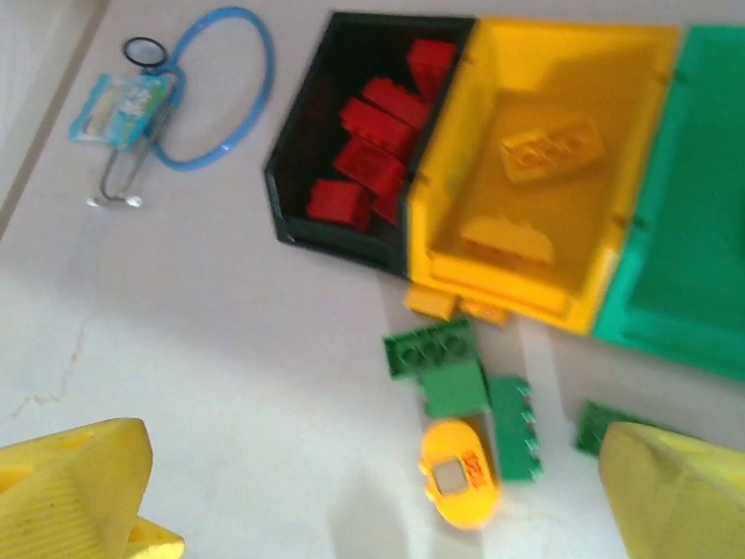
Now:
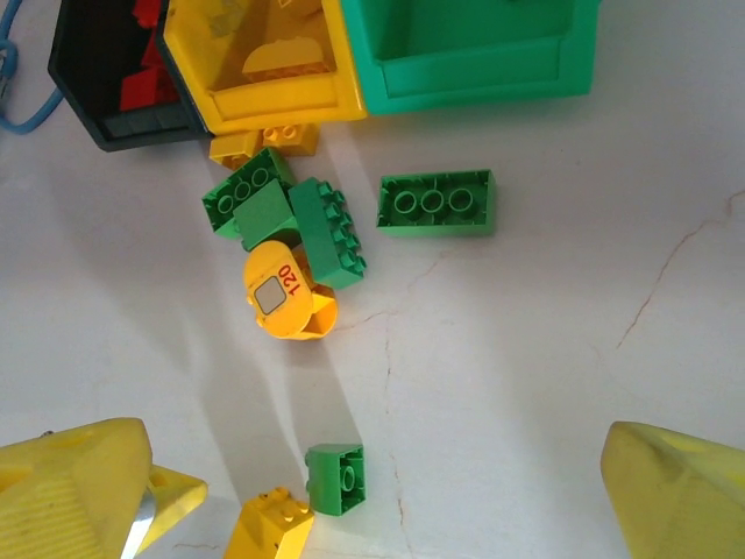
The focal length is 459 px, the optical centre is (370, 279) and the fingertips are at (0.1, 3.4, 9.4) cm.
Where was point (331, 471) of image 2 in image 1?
out of view
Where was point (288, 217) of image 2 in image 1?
[482, 402]
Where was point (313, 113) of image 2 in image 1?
[531, 310]
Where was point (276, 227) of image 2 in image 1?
[467, 408]
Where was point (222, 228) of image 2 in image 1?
[402, 379]
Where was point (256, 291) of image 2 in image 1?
[436, 467]
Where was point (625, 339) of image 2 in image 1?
out of view
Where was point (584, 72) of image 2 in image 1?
out of view
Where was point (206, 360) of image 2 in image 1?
[346, 488]
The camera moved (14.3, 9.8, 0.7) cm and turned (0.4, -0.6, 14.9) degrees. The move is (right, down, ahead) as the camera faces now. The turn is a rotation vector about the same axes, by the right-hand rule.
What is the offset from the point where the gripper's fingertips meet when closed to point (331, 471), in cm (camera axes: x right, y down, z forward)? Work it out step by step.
Match in image 1: out of view, so can't triangulate
Depth ≈ 24.3 cm
Right of the camera = (x - centre x) * depth / focal length = (331 - 370) * 24.3 / 459 = -2.1 cm
Down from the camera = (y - centre y) * depth / focal length = (471 - 279) * 24.3 / 459 = 10.2 cm
From the fingertips = (right, down, depth) - fingertips = (-2.1, 10.2, 24.3) - (0.1, 3.4, 9.4) = (-2.2, 6.8, 14.9) cm
If I closed now, would that point be between the fingertips? no
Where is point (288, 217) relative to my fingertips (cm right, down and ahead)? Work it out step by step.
Match in image 1: (482, 402)
Lens distortion: small
With the camera's turn undone = (482, 402) rotated by (-0.4, 0.6, -14.9) degrees = (516, 372)
Shift in x = 516 - 288 = 228 px
Pixels from centre = 516 - 370 = 146 px
Depth = (focal length * move right - pixels from centre * move ahead) / shift = (459 * 14.3 - 146 * 0.7) / 228 = (6563.7 - 102.2) / 228 = 6461.5 / 228 = 28.3 cm
Right of the camera = (x - centre x) * depth / focal length = (288 - 370) * 28.3 / 459 = -5.1 cm
Down from the camera = (y - centre y) * depth / focal length = (217 - 279) * 28.3 / 459 = -3.8 cm
From the fingertips = (right, down, depth) - fingertips = (-5.1, -3.8, 28.3) - (0.1, 3.4, 9.4) = (-5.2, -7.2, 18.9) cm
If I closed now, would that point be between the fingertips? no
